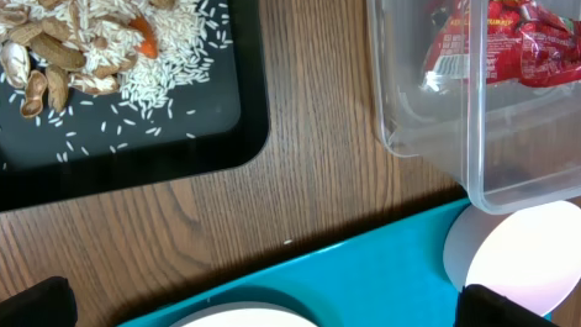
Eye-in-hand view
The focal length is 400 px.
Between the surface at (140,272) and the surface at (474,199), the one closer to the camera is the surface at (474,199).
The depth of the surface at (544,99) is 0.331m.
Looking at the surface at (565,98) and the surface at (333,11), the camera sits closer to the surface at (333,11).
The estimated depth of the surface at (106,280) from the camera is 0.281m.
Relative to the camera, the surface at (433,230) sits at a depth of 0.352m.
